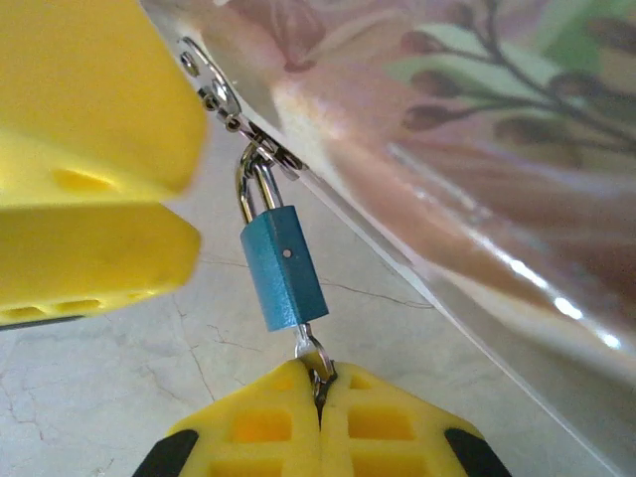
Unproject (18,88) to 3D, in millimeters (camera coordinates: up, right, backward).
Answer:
(14, -27, -36)

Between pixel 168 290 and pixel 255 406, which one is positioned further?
pixel 168 290

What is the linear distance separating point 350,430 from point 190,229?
0.063 m

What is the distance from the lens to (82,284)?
8.3cm

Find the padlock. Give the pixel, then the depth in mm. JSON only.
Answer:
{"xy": [283, 266], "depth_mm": 86}

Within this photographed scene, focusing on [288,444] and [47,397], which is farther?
[47,397]

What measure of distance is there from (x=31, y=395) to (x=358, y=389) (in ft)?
0.536

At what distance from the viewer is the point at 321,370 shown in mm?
86

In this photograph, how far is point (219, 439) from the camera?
0.062 metres

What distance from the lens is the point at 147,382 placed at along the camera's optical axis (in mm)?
144

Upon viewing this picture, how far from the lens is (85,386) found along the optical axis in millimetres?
156

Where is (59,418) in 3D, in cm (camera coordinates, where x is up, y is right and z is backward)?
(-7.2, -10.2, -15.5)

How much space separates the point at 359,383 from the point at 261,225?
0.131ft

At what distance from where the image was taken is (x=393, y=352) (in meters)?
0.111

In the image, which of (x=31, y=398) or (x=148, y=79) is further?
(x=31, y=398)

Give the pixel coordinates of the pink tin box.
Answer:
(477, 149)

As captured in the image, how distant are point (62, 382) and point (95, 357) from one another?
1.9 centimetres

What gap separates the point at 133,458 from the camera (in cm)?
13.2

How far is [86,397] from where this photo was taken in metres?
0.154
